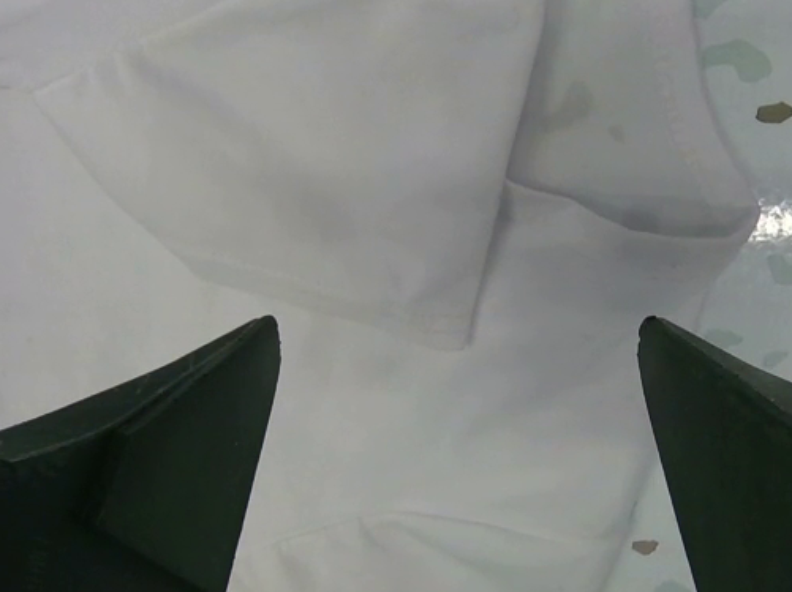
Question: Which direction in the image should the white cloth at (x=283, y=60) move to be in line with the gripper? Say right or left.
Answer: Right

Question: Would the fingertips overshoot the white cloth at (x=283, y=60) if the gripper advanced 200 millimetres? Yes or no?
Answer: Yes

